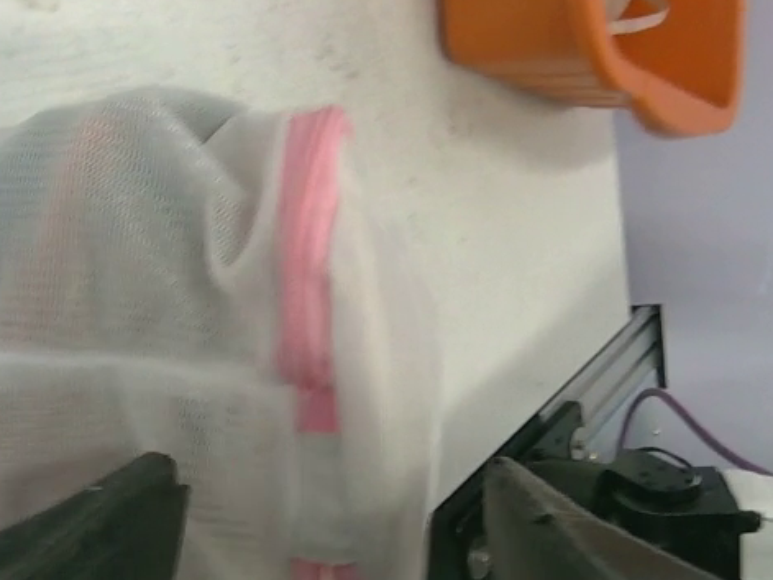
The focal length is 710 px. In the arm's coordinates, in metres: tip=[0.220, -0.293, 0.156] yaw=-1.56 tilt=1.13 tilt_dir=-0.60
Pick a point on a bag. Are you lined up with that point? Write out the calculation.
Bag: pixel (50, 334)
Going straight down, the gripper lands at: (10, 421)
Offset right in the picture ≈ -0.039 m (as if seen from straight overhead; perspective puts the point's pixel right of the landing spot)
Offset up in the picture ≈ 0.027 m
Picture right, in the arm's axes = (cos(yaw), sin(yaw)) = (cos(-1.56), sin(-1.56)) = (0.011, -1.000)
Picture up, in the arm's axes = (-sin(yaw), cos(yaw)) = (1.000, 0.011)
Move = offset right × picture right + offset up × picture up = -0.039 × (0.011, -1.000) + 0.027 × (1.000, 0.011) = (0.027, 0.039) m
Target = tip + move = (0.220, -0.293) + (0.027, 0.039) = (0.247, -0.254) m
Length of the move = √(0.027² + 0.039²) = 0.047 m
Lined up (within 0.02 m)? 0.047 ≥ 0.02, so no
